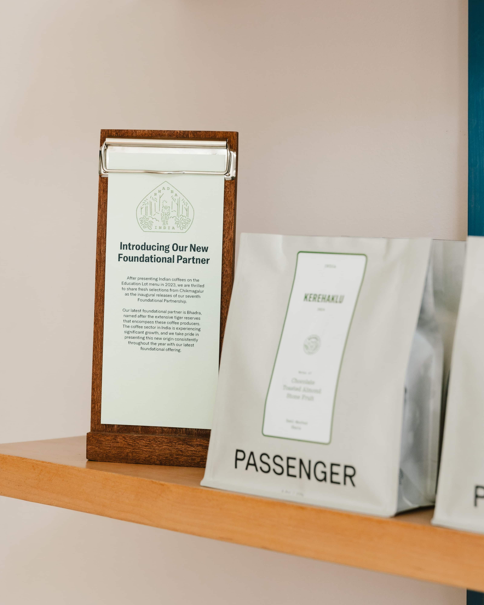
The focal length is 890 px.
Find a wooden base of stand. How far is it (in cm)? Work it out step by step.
Position in the image: (147, 448)
Edges: (87, 446), (207, 451)
Size in the image = √((207 − 87)² + (451 − 446)²) = 120 px
Actual size ≈ 9.2 cm
Depth = focal length × actual size ÷ size in the image = 890 × 9.2 ÷ 120 = 68.2 cm
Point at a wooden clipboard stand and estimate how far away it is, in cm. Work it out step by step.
Position in the image: (137, 435)
Edges: (137, 461), (178, 130)
Size in the image = √((178 − 137)² + (461 − 130)²) = 334 px
Actual size ≈ 25.9 cm
Depth = focal length × actual size ÷ size in the image = 890 × 25.9 ÷ 334 = 69.0 cm
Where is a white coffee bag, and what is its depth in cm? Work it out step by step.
Position in the image: (330, 374)
Edges: (322, 505), (337, 239)
Size in the image = √((337 − 322)² + (505 − 239)²) = 266 px
Actual size ≈ 17.5 cm
Depth = focal length × actual size ÷ size in the image = 890 × 17.5 ÷ 266 = 58.6 cm
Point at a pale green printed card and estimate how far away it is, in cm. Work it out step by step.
Position in the image: (161, 299)
Edges: (157, 425), (166, 176)
Size in the image = √((166 − 157)² + (425 − 176)²) = 249 px
Actual size ≈ 19.6 cm
Depth = focal length × actual size ÷ size in the image = 890 × 19.6 ÷ 249 = 70.1 cm
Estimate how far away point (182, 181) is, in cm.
70.7
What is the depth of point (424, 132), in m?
0.808
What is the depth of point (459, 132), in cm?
79.3
